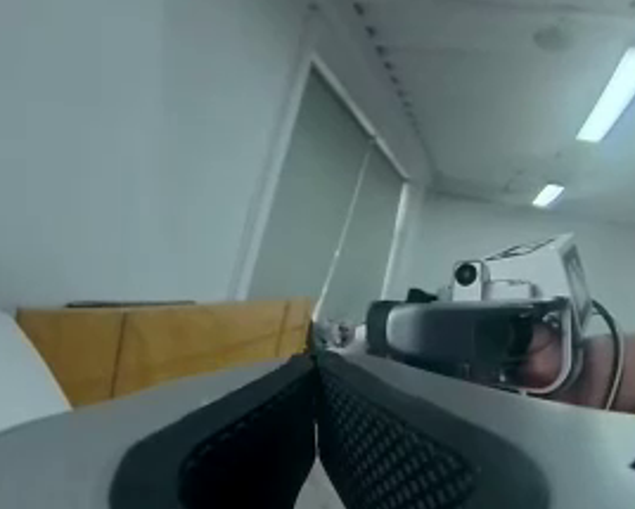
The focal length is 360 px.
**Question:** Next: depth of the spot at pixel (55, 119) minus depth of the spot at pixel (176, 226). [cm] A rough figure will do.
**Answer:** Depth difference is -57 centimetres.

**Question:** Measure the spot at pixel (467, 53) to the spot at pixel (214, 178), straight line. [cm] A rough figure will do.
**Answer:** Roughly 197 centimetres in a straight line.

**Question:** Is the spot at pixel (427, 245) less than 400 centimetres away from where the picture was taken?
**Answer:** No.

